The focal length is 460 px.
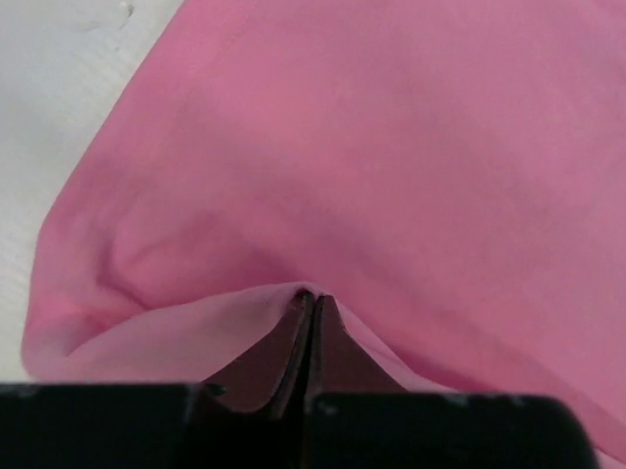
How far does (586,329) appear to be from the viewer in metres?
0.220

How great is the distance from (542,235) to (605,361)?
0.077m

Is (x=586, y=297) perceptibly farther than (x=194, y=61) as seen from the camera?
Yes

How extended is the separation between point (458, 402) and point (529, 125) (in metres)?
0.204

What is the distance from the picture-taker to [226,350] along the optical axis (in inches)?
7.37

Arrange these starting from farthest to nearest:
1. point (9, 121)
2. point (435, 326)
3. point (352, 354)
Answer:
point (435, 326) > point (9, 121) > point (352, 354)

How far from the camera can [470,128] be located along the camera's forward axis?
202mm

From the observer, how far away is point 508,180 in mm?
206

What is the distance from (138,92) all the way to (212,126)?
3.0 cm

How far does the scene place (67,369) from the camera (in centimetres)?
18.2

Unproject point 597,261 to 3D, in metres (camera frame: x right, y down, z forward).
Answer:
(0.139, 0.013, 0.217)

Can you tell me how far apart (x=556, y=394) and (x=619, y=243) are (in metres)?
0.081

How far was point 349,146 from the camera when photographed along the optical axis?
0.196 metres

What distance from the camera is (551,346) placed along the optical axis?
0.218 metres

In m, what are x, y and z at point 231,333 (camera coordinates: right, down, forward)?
(-0.033, 0.040, 0.187)

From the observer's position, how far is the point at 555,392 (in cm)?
22.0

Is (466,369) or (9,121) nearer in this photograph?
(9,121)

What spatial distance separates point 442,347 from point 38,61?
20.2 centimetres

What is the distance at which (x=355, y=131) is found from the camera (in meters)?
0.196

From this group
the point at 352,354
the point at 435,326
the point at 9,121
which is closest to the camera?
the point at 352,354

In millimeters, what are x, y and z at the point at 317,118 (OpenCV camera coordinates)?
(2, -48, 193)

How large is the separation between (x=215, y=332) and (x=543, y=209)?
0.157 m

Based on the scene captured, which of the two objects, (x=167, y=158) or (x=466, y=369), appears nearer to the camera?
(x=167, y=158)
